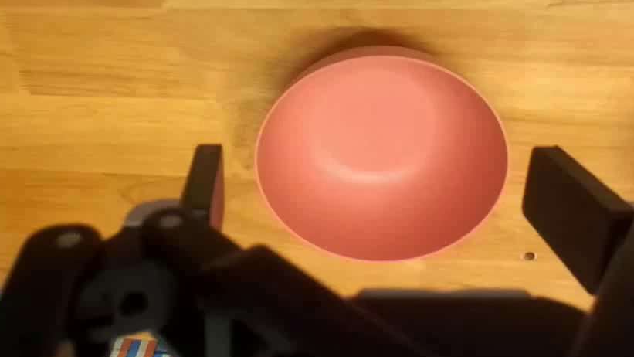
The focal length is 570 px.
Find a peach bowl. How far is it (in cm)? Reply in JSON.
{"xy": [381, 157], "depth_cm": 45.6}
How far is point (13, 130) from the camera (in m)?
0.49
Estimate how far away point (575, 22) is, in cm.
38.4
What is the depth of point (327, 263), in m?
0.52
